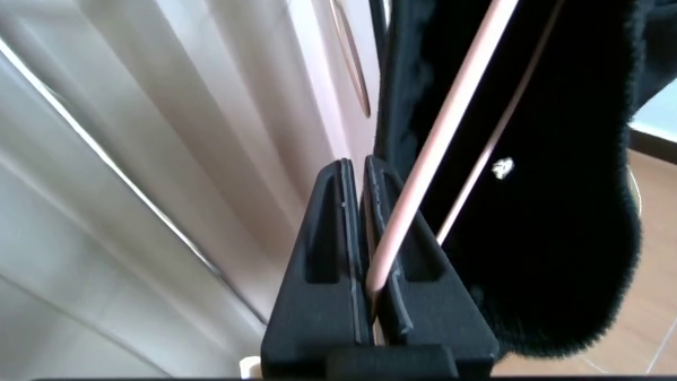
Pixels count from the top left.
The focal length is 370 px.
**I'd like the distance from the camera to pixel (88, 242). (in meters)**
around 0.624 m

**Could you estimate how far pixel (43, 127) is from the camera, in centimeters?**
around 50.5 cm

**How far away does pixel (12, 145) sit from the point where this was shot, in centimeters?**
around 49.4 cm

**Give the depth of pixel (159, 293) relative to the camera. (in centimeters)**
around 77.6 cm

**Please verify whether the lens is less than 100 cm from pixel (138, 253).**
yes

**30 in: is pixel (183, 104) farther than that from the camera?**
no

